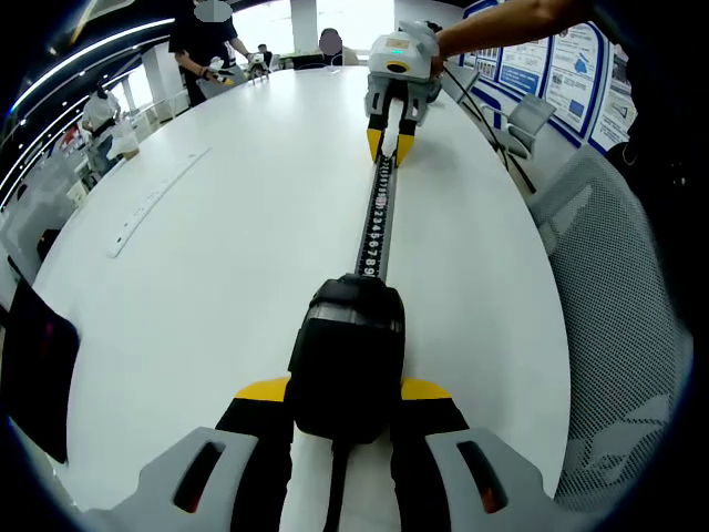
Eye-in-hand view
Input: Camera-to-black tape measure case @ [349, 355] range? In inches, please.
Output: 3.3
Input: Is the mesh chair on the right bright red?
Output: No, the mesh chair on the right is grey.
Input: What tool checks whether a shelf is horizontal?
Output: A spirit level
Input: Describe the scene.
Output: A gripper with yellow-tipped fingers holds a black tape measure over a white table, while another gripper holds the far end of the extended tape. A white strip lies on the table to the left, and grey mesh chairs stand to the right. People and posters are visible in the background.
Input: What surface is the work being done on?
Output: A white table
